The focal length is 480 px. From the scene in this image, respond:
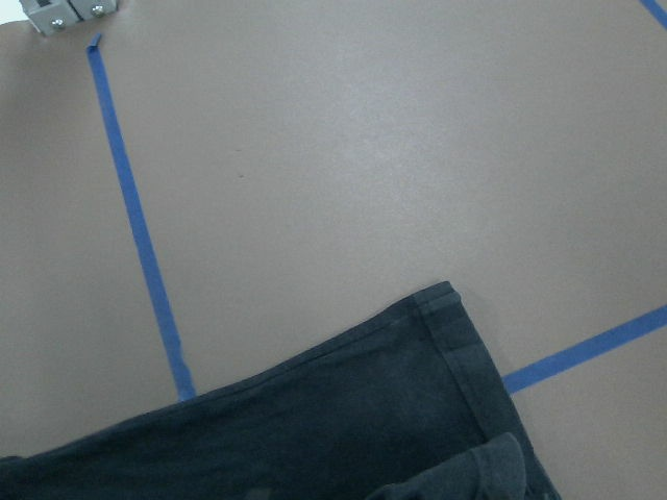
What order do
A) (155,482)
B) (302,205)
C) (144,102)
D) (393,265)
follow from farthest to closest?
(144,102) → (302,205) → (393,265) → (155,482)

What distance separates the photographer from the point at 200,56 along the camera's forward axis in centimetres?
36.7

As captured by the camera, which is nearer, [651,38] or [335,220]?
[335,220]

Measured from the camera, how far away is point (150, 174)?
33.0cm

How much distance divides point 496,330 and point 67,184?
0.296 m

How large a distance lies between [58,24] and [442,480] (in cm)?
41.8

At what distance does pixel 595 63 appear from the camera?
0.337m

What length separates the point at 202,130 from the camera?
341 mm

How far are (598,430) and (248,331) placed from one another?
0.641ft

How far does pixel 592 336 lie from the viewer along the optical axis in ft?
0.872

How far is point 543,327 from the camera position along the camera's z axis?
27.0 cm

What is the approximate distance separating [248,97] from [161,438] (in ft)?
0.761

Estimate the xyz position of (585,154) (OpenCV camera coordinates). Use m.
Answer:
(0.161, -0.060, 0.310)

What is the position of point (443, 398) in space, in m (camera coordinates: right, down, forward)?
(0.058, 0.080, 0.256)

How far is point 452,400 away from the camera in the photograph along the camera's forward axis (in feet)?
0.836

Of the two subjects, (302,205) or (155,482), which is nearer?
(155,482)

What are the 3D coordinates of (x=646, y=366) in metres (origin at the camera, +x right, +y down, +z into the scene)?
(0.167, 0.063, 0.258)

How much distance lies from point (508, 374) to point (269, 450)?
0.439 ft

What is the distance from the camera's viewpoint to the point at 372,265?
292 mm

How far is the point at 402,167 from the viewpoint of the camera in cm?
31.7

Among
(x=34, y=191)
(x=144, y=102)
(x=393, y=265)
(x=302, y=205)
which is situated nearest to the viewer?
(x=393, y=265)

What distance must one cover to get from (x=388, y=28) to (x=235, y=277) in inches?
8.69
